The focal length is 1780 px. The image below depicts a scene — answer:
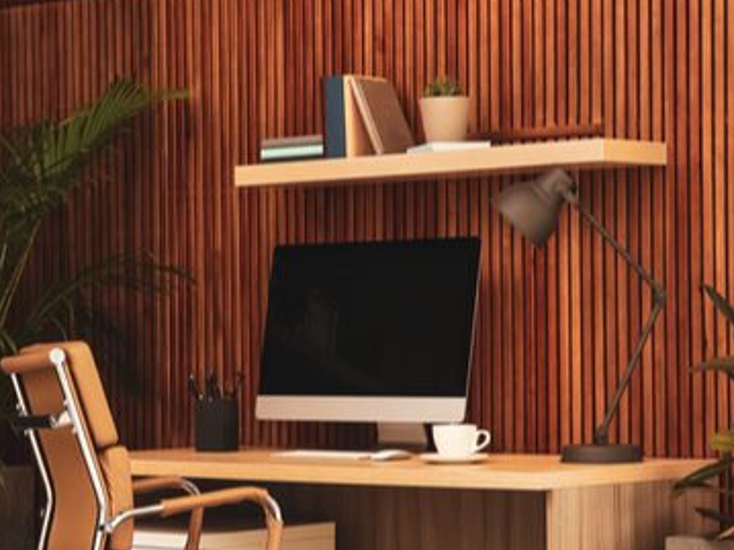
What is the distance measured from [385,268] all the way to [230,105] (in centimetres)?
98

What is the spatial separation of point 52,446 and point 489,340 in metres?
1.55

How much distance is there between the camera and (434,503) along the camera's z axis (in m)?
5.19

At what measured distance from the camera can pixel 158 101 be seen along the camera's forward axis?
587cm

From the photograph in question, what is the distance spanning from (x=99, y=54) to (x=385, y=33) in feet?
3.75

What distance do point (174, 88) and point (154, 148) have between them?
21cm

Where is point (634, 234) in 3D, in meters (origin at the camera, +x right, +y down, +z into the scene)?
(0.73, -0.11, 5.01)

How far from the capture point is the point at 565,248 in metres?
5.13

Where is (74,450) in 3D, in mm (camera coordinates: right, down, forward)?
(-687, 414, 4154)

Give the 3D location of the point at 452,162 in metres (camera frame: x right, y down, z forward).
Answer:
(0.23, -0.31, 4.98)

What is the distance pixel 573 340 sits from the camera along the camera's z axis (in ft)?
16.7

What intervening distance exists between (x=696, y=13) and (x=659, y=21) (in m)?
0.11

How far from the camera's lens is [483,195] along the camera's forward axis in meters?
5.29

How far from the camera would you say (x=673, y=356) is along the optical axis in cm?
492

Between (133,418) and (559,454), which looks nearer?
(559,454)

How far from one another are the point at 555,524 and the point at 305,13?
2.14 meters

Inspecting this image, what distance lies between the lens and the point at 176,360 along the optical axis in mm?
5882

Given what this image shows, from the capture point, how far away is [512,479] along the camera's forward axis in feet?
13.6

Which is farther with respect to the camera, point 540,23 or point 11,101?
point 11,101

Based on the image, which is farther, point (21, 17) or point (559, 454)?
point (21, 17)

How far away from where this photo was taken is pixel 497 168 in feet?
16.3
